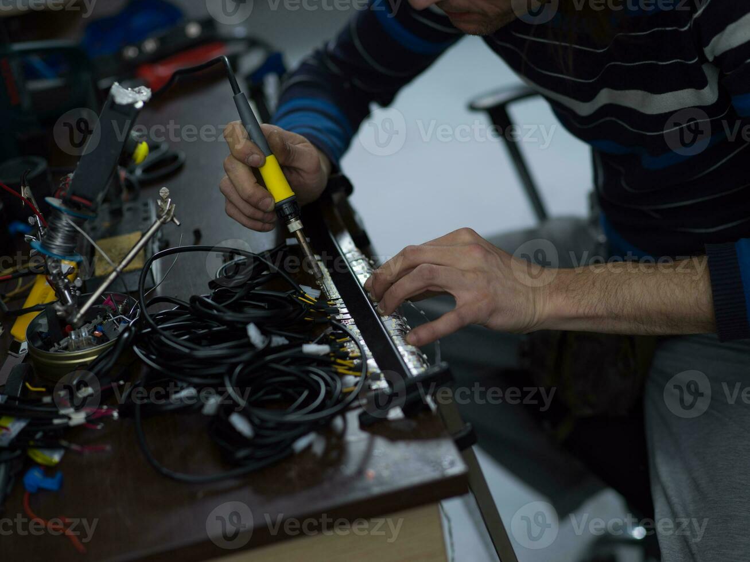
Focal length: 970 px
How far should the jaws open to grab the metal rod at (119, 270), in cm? Around 0.7 centimetres.
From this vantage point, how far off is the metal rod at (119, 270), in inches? Around 31.8 inches.
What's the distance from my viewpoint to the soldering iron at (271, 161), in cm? Around 90.7 centimetres.
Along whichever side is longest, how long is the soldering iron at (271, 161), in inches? Around 8.9 inches.
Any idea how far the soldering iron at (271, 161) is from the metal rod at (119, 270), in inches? Around 7.2 inches.
